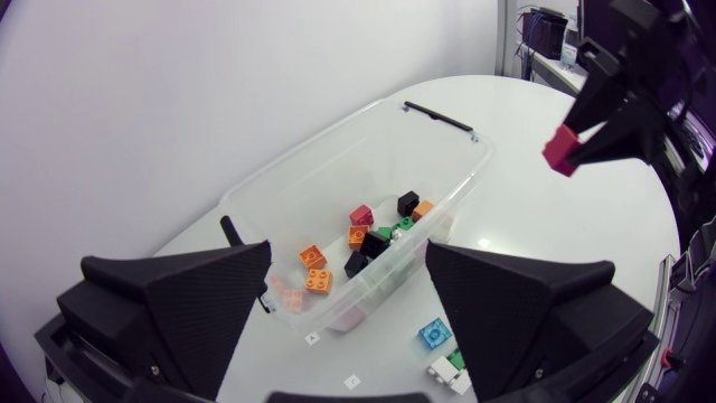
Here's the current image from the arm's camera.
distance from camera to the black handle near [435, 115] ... 12 in
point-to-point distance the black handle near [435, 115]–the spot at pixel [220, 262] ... 12 in
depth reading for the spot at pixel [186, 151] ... 17 in
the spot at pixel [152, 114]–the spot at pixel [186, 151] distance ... 4 in
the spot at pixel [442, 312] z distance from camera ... 12 in
